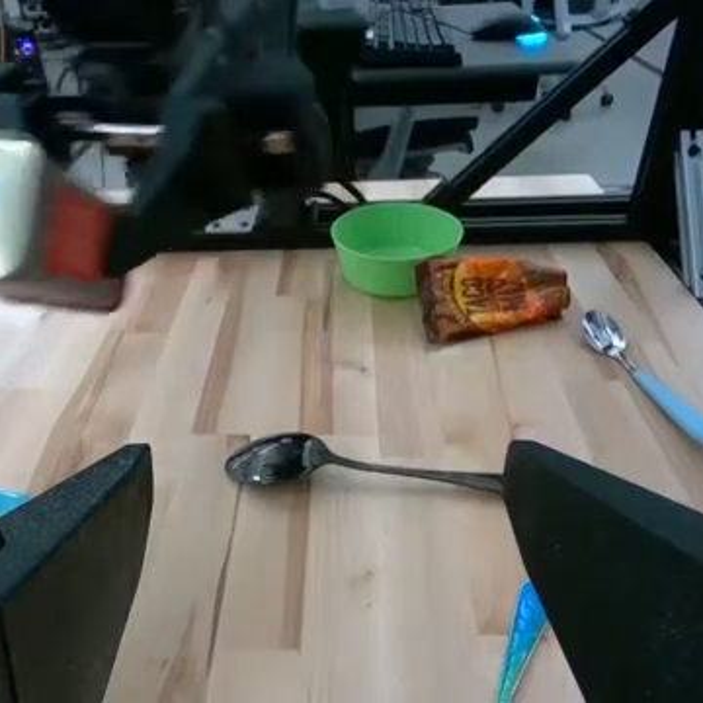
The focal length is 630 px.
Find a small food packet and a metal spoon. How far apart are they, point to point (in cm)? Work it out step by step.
Small food packet: at (485, 293), depth ≈ 51.2 cm
Metal spoon: at (602, 330), depth ≈ 48.7 cm
Difference across the image ≈ 8.8 cm
Depth difference = 51.2 − 48.7 = 2.5 cm
Straight-line distance = √(difference across the image² + depth difference²) = √(8.8² + 2.5²) = 9.1 cm
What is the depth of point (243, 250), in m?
0.67
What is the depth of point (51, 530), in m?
0.07
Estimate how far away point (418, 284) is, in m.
0.54
